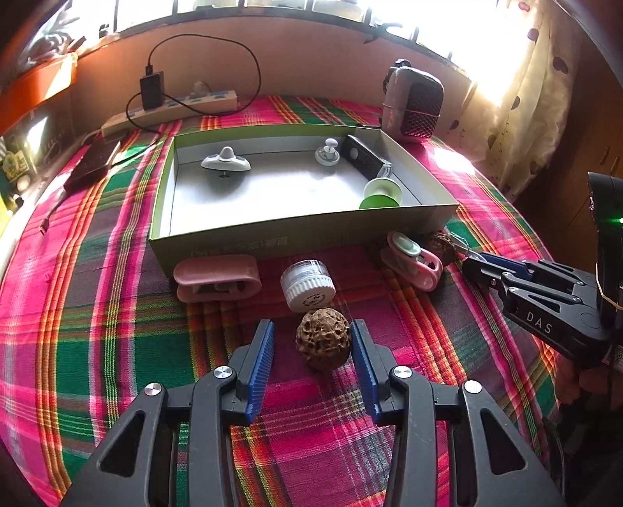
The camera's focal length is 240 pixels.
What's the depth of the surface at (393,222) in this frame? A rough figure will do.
7 inches

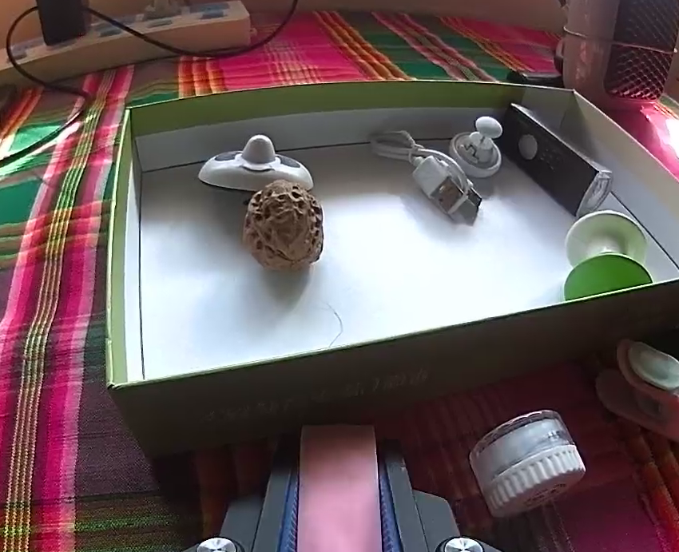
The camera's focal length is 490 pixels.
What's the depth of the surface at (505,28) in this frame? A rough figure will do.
19 inches

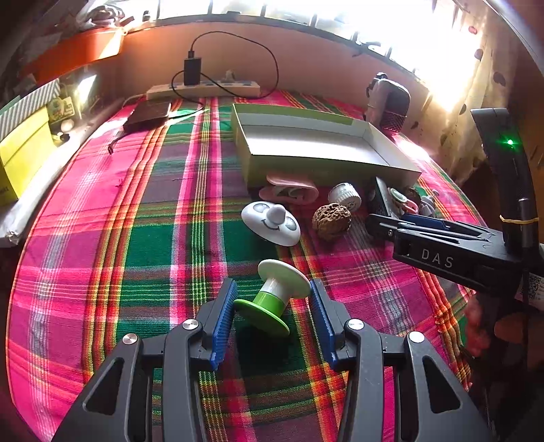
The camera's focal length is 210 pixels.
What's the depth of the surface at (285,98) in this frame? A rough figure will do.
17 inches

